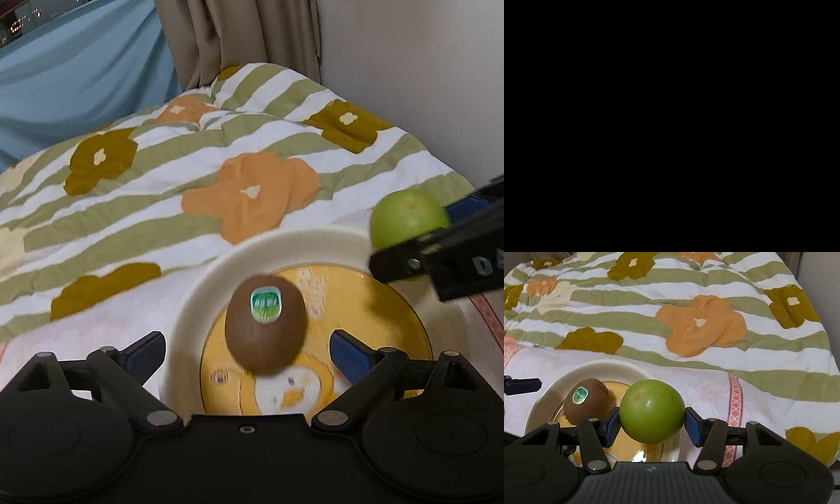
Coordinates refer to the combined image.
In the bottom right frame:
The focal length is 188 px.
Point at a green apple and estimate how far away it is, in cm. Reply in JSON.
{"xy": [652, 412], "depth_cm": 11.3}
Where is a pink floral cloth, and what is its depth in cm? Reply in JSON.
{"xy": [699, 388], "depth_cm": 23.3}
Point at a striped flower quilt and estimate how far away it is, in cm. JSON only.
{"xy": [673, 295], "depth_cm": 61.8}
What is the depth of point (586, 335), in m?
0.612
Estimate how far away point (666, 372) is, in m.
0.266
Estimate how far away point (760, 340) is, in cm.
45.4
